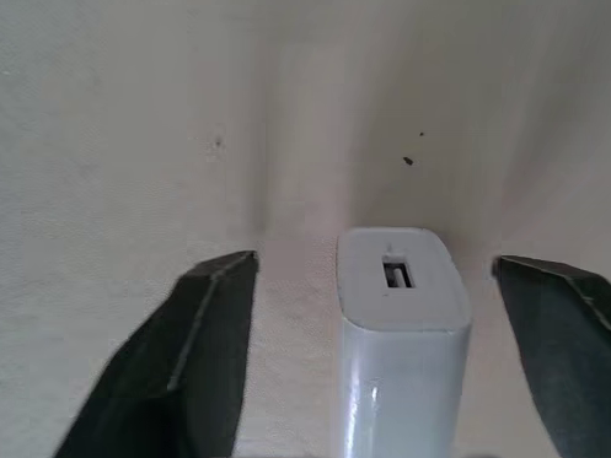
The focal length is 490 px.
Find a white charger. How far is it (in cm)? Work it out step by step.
Location: (402, 295)
Endpoints: (341, 364), (465, 363)
Size in pixels = √((465 - 341)² + (364 - 363)²) = 124 px
Physical size ≈ 2.2 cm
Distance from the camera = focal length · physical size / size in pixels = 490 · 2.2 / 124 = 8.7 cm
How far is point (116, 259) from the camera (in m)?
0.115
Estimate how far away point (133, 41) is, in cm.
9.5
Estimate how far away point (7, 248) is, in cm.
11.1
